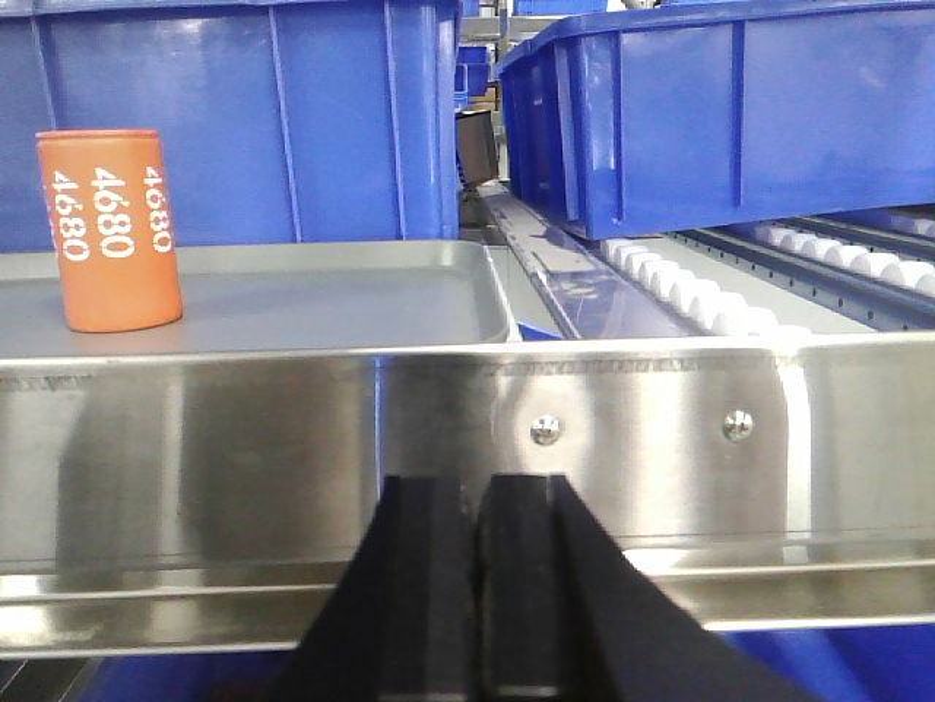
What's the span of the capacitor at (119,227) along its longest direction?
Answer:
The length of the capacitor at (119,227) is about 8.2 centimeters.
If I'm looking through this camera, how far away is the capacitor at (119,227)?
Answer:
The estimated depth of the capacitor at (119,227) from the camera is 29.9 centimeters.
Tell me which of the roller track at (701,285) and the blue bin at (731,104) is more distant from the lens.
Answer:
Of the roller track at (701,285) and the blue bin at (731,104), the one farther from the camera is the blue bin.
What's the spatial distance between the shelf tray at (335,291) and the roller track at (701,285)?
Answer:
The distance of the shelf tray at (335,291) from the roller track at (701,285) is about 20.6 centimeters.
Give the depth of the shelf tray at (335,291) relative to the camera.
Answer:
The shelf tray at (335,291) is at a depth of 38.6 centimeters.
